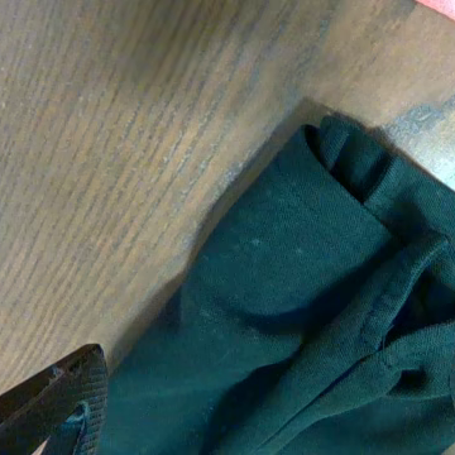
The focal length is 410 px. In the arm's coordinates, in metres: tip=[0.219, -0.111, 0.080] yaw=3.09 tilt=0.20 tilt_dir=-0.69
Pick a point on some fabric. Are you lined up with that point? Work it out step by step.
Fabric: pixel (357, 269)
Going straight down, the gripper lands at: (304, 262)
Error right in the picture ≈ 0.020 m
Error up in the picture ≈ -0.003 m
Picture right, in the arm's axes = (cos(yaw), sin(yaw)) = (cos(3.09), sin(3.09)) = (-0.999, 0.052)
Picture up, in the arm's axes = (-sin(yaw), cos(yaw)) = (-0.052, -0.999)
Move = error right × picture right + error up × picture up = 0.020 × (-0.999, 0.052) + (-0.003) × (-0.052, -0.999) = (-0.020, 0.004) m
Goal = tip + move = (0.219, -0.111) + (-0.020, 0.004) = (0.199, -0.107) m
Distance to move = √((-0.020)² + 0.004²) = 0.02040 m
Lined up (within 0.02 m)? 0.02040 ≥ 0.02, so no
